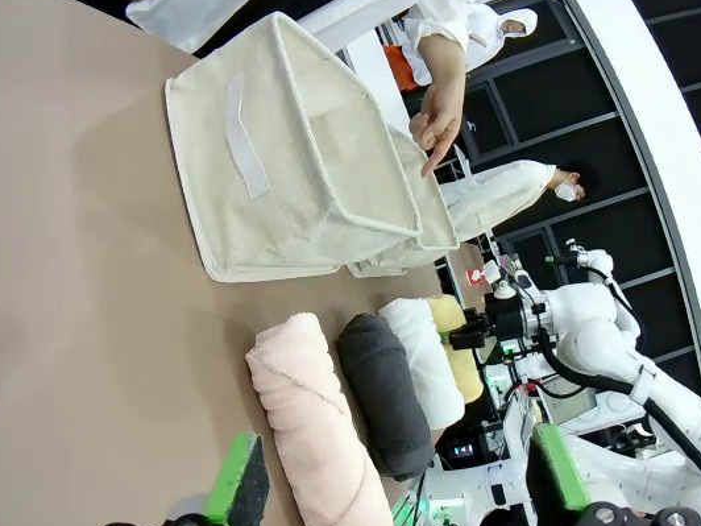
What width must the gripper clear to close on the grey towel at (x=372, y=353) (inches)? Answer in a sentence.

From the image, the width of the grey towel at (x=372, y=353) is estimated at 2.8 inches.

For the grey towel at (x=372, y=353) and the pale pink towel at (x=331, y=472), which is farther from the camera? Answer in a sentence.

Comparing the grey towel at (x=372, y=353) with the pale pink towel at (x=331, y=472), the object at greater depth is the grey towel.

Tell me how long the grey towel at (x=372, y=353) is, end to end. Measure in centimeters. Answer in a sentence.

Measured end to end, the grey towel at (x=372, y=353) is approximately 20.7 centimeters.

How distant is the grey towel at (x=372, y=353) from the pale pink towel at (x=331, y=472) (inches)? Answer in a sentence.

Going straight from the pale pink towel at (x=331, y=472) to the grey towel at (x=372, y=353) covers 7.6 inches.

